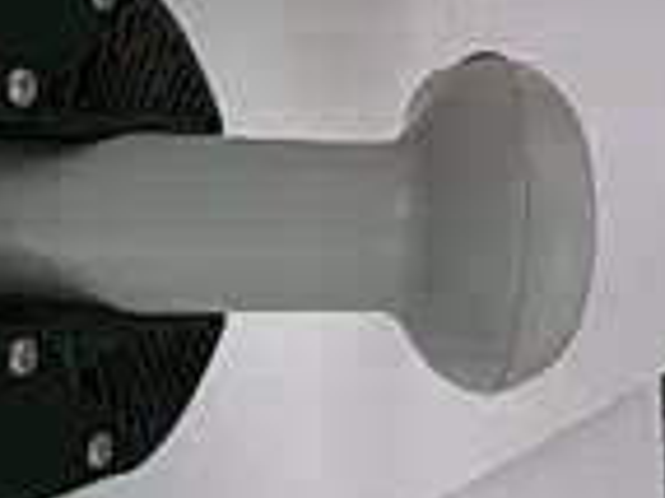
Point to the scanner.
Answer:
[495, 225]

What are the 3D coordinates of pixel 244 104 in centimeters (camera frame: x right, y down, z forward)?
(-2.5, -4.3, 30.9)

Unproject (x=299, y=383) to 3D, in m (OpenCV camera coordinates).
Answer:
(-0.009, 0.043, 0.334)

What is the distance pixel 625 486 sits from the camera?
1.718ft

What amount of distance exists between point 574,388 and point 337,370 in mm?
136

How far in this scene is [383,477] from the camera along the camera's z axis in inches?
14.31

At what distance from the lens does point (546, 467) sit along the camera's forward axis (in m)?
0.474

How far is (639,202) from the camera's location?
1.462 feet

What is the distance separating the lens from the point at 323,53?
0.324m

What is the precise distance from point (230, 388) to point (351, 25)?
120 mm

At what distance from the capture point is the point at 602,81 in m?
0.415

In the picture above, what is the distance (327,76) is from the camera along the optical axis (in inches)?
12.84

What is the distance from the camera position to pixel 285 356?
32.9cm
